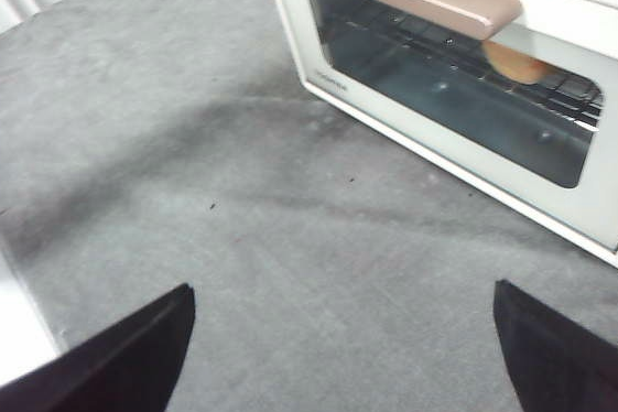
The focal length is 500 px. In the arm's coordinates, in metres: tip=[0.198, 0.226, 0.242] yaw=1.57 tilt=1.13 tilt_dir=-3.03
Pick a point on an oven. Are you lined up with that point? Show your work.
Oven: at (539, 91)
Spot straight below the gripper: below the image
Gap right in the image: about 0.120 m
Gap up in the image: about 0.251 m
Image right, in the arm's axes = (cos(yaw), sin(yaw)) = (cos(1.57), sin(1.57)) = (0.001, 1.000)
Image up, in the arm's axes = (-sin(yaw), cos(yaw)) = (-1.000, 0.001)
Move = gap right * image right + gap up * image up = 0.120 * (0.001, 1.000) + 0.251 * (-1.000, 0.001) = (-0.251, 0.120) m
Goal = tip + move = (0.198, 0.226) + (-0.251, 0.120) = (-0.053, 0.346) m
Distance to move = sqrt((-0.251)^2 + 0.120^2) = 0.278 m
Lined up (within 0.02 m)? 0.278 >= 0.02, so no
